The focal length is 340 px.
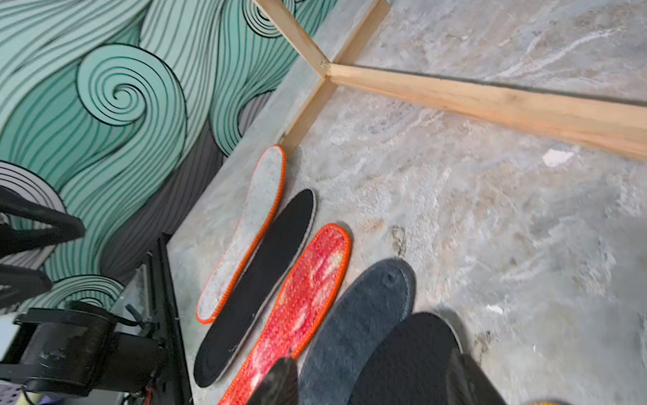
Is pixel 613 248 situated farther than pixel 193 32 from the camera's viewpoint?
No

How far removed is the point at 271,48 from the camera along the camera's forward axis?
0.726 metres

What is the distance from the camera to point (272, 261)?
41.6 centimetres

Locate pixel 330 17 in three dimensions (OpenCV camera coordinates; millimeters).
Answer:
(19, -341, 672)

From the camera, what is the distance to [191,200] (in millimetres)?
770

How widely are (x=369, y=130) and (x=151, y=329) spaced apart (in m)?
0.428

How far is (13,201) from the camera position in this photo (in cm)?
28.3

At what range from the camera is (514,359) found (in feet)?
0.629

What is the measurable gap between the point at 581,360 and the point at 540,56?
236mm

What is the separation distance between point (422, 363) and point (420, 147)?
191 millimetres

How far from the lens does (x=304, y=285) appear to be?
35.3 cm

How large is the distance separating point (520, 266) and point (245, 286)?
31.8cm

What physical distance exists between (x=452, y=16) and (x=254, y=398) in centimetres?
44.1

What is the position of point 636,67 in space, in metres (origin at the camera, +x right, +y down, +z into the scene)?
(0.224, -0.090, 0.213)

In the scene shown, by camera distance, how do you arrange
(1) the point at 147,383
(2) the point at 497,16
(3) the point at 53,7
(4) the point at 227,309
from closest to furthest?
1. (2) the point at 497,16
2. (4) the point at 227,309
3. (1) the point at 147,383
4. (3) the point at 53,7

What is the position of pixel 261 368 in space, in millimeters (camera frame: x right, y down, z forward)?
(-59, 153, 341)

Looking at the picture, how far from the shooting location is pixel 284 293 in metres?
0.369

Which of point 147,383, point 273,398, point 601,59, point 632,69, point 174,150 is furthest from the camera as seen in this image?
point 174,150

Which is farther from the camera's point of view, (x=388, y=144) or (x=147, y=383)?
(x=147, y=383)

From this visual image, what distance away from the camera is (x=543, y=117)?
0.215 m

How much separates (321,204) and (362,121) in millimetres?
112

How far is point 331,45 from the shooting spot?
0.609 meters

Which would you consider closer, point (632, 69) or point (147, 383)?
point (632, 69)
